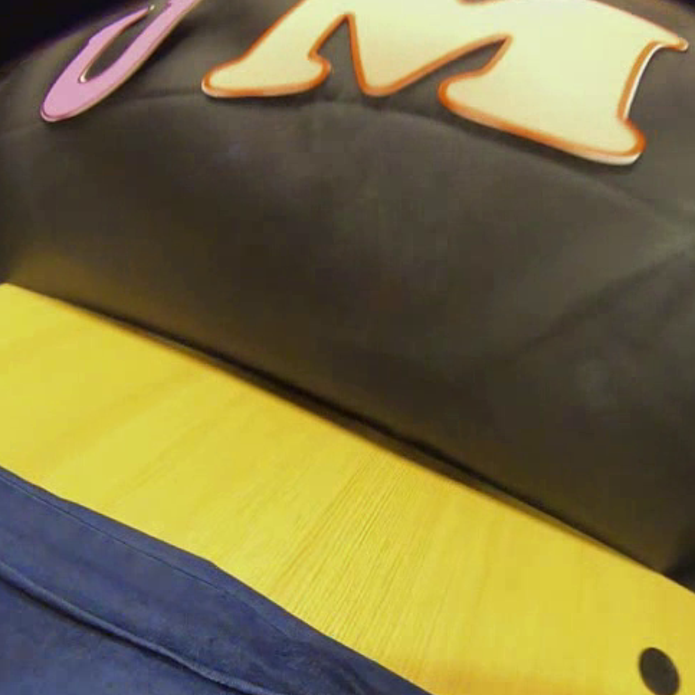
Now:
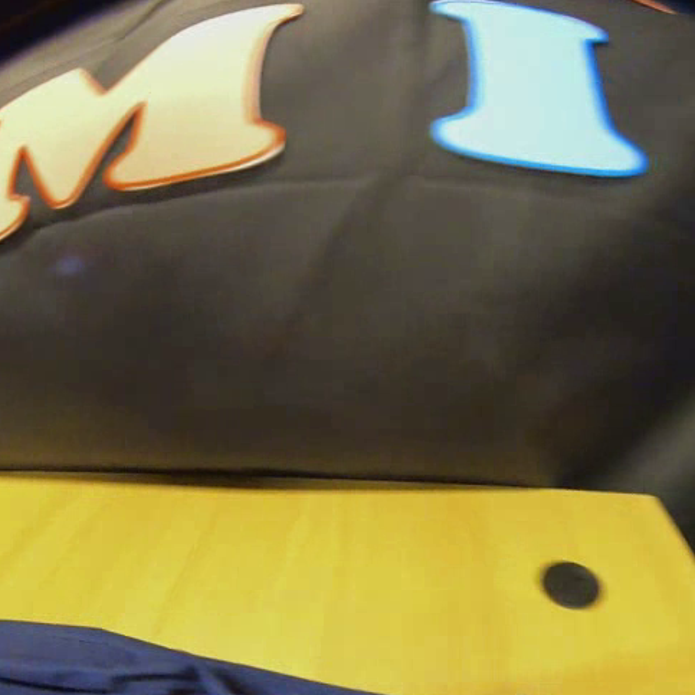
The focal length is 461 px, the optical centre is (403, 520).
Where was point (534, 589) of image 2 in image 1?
[633, 666]
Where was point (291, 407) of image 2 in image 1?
[495, 404]
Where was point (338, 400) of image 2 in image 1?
[544, 419]
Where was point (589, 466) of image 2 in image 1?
[690, 566]
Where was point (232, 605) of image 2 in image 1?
[365, 586]
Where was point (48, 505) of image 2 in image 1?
[165, 385]
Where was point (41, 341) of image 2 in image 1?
[257, 210]
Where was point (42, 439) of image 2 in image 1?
[190, 311]
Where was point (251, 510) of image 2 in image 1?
[401, 485]
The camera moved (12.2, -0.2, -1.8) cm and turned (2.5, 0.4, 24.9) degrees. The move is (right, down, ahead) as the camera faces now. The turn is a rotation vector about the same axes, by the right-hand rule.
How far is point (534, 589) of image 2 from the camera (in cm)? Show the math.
In image 1: (633, 666)
Lens distortion: too large to triangulate
Depth by eye: about 33.3 cm
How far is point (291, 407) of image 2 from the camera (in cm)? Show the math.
In image 1: (495, 404)
Lens distortion: too large to triangulate
Depth by eye: about 38.5 cm
